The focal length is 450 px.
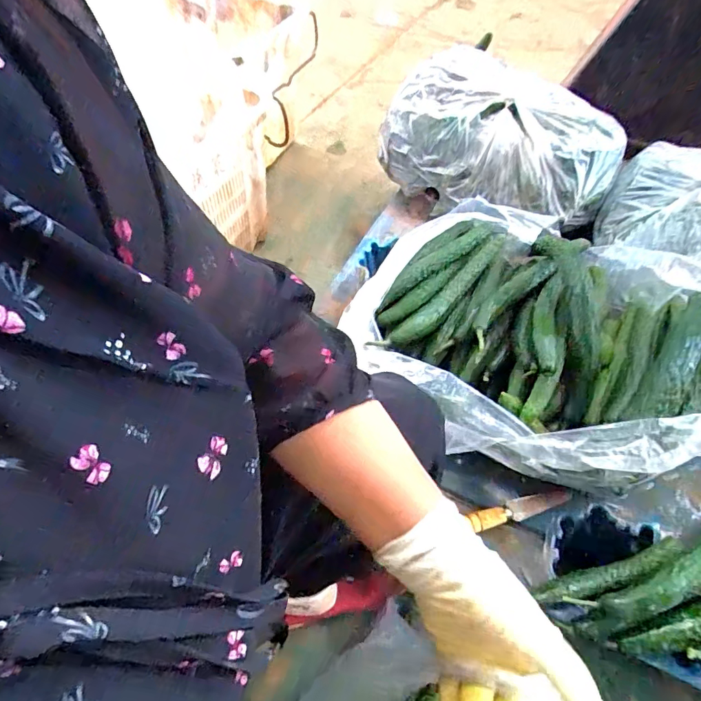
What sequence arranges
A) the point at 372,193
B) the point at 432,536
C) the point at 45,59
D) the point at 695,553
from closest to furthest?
the point at 45,59, the point at 432,536, the point at 695,553, the point at 372,193

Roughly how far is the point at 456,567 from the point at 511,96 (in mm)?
980

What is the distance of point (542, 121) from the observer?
0.911 metres

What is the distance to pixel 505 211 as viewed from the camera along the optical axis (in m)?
0.760

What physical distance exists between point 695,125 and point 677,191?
600 mm

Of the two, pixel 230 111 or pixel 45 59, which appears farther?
pixel 230 111

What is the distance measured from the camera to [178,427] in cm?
18.0

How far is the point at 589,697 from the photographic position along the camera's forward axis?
0.261 metres

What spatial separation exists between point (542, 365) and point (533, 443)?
9.5cm

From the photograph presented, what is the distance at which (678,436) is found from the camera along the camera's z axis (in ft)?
1.605

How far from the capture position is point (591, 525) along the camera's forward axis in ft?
2.083

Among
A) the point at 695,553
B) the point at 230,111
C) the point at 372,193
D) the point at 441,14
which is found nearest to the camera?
the point at 695,553

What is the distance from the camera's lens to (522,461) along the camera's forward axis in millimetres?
541

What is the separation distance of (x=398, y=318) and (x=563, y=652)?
44.3cm

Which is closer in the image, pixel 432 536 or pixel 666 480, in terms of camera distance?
pixel 432 536

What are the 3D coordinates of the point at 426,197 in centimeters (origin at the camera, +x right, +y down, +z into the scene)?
(17.0, -34.2, 100.6)

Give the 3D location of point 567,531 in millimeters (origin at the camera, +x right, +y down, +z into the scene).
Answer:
(308, 256, 636)

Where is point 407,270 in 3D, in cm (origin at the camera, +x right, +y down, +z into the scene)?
(8.7, -12.1, 68.3)

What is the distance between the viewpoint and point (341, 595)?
0.636 meters

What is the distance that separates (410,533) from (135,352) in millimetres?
210

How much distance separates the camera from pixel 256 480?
0.702 feet

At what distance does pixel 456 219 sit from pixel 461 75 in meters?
0.492

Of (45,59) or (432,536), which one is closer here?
(45,59)
